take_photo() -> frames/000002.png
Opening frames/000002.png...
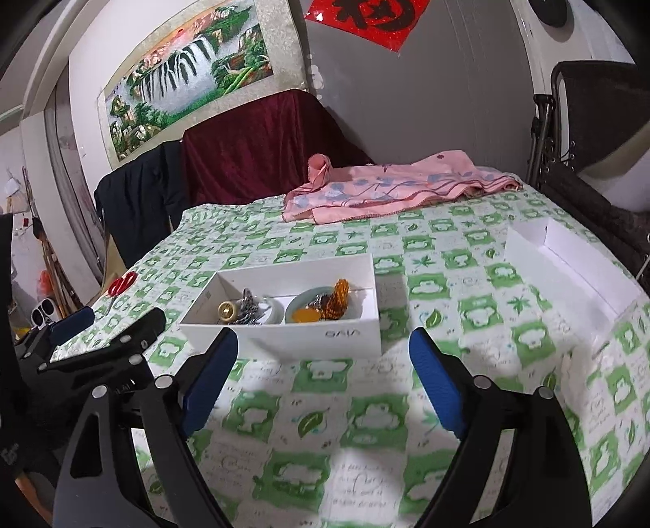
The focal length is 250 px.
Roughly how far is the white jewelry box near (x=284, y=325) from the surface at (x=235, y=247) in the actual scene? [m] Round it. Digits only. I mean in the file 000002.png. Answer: 0.30
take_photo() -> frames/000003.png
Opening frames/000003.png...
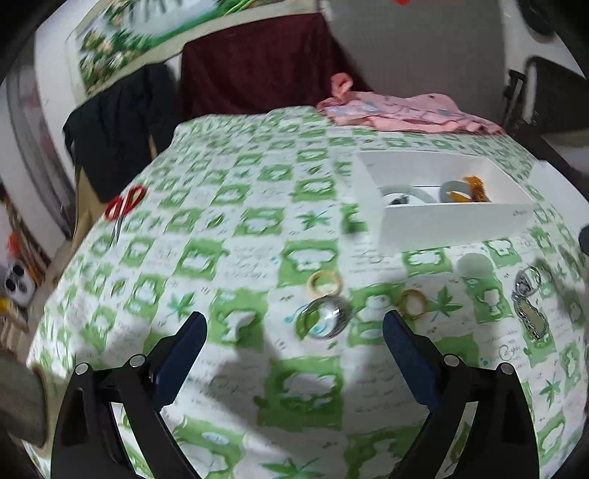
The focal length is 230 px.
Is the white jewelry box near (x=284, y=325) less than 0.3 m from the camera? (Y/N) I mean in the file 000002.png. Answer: Y
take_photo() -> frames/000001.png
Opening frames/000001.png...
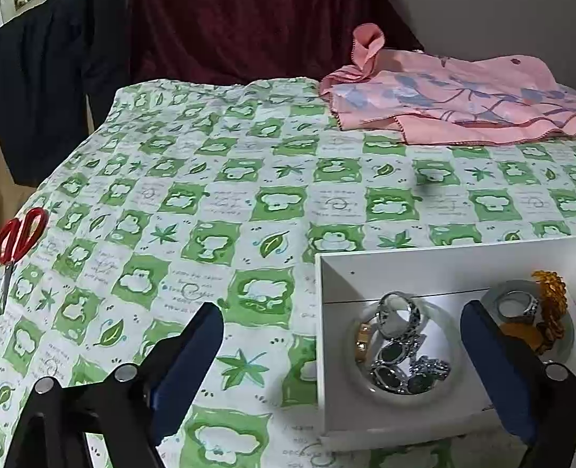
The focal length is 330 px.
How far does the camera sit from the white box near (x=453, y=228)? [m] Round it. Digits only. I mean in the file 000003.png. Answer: 0.15
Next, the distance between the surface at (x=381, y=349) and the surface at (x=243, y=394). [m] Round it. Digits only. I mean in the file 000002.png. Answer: 0.12
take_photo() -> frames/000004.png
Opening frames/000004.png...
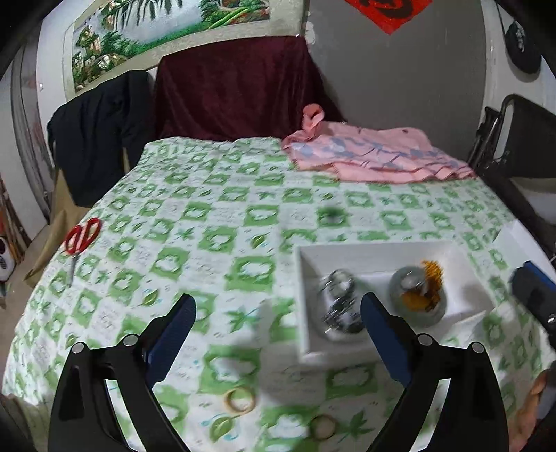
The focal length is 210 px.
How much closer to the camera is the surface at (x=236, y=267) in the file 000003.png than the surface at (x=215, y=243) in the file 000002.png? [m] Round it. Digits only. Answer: 0.32
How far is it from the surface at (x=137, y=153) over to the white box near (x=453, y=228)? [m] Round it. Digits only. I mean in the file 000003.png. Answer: 0.91
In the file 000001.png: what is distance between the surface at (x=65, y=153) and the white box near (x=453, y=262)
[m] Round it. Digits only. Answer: 0.88
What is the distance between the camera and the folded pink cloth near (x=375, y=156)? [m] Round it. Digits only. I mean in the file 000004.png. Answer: 0.40
